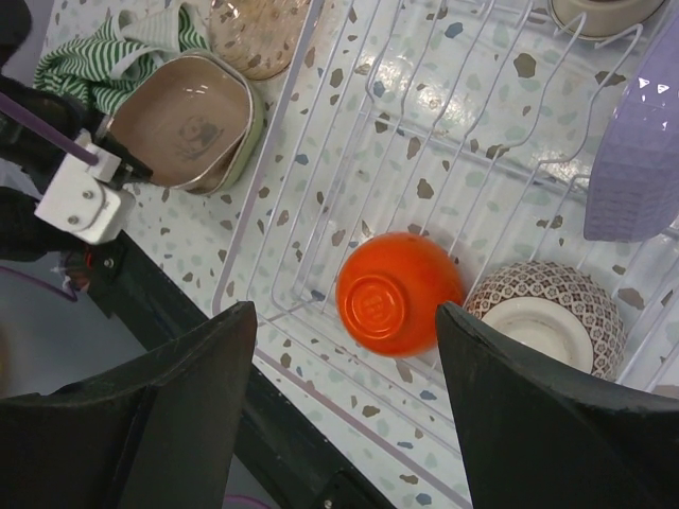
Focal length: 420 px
Q1. Let me know the depth of the square plate at (637, 159).
A1. 18.8 centimetres.

Q2. How far back from the lens is pixel (251, 277)?
A2. 48.3 centimetres.

Q3. Along the viewing direction, how far away is pixel (557, 207)?
A3. 33.0 centimetres.

Q4. How far does pixel (136, 25) sit from pixel (522, 338)?
A4. 58.0 centimetres.

Q5. Need depth of pixel (489, 291) from the camera.
A5. 30.7 centimetres.

Q6. What is the depth value of pixel (136, 25)?
A6. 52.7 centimetres.

Q7. please estimate depth for pixel (462, 248)
A7. 37.0 centimetres.

Q8. Can you tell how far pixel (634, 300) is from the camera?
A8. 31.1 centimetres.

